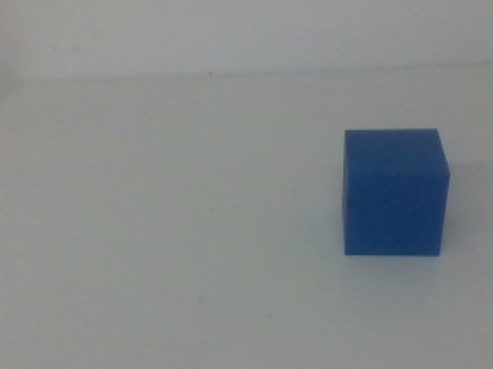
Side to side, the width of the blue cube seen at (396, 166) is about 4.8 cm.
